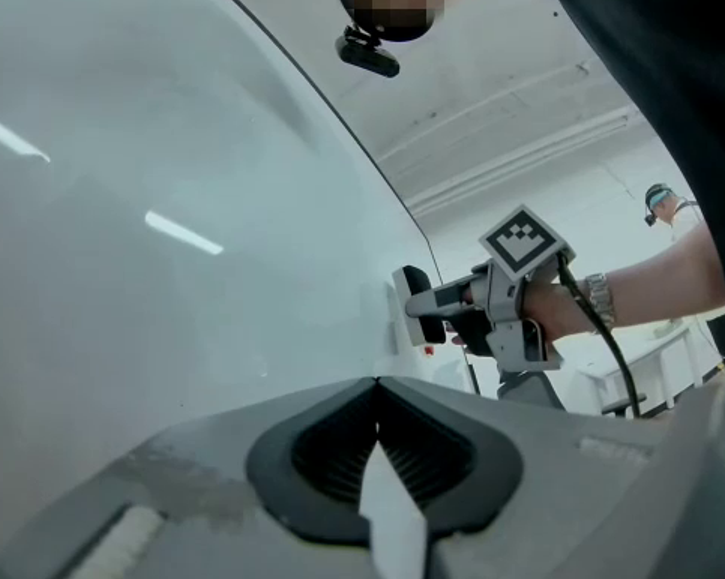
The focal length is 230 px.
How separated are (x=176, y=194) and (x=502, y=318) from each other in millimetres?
272

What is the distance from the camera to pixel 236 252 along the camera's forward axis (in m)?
0.122

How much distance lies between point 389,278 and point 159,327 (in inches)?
11.84

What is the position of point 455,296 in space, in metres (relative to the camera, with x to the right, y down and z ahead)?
(0.104, 0.009, 0.243)

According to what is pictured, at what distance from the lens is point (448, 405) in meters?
0.076

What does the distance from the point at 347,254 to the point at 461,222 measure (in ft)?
9.067

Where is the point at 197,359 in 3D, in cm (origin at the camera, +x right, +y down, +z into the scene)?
(-7.2, 3.3, 8.7)

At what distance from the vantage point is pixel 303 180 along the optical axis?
0.710 ft

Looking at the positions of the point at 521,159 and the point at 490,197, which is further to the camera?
the point at 490,197

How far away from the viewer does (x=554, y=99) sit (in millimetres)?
1598

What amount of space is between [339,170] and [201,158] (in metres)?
0.245

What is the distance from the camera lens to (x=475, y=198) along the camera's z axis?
95.62 inches

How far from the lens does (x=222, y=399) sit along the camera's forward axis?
0.091m

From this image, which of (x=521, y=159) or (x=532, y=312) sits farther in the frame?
(x=521, y=159)

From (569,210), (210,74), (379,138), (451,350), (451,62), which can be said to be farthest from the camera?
(379,138)

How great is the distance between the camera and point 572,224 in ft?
6.196

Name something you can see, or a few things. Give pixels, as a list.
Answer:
- whiteboard (108, 248)

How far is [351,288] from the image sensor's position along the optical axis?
0.763ft
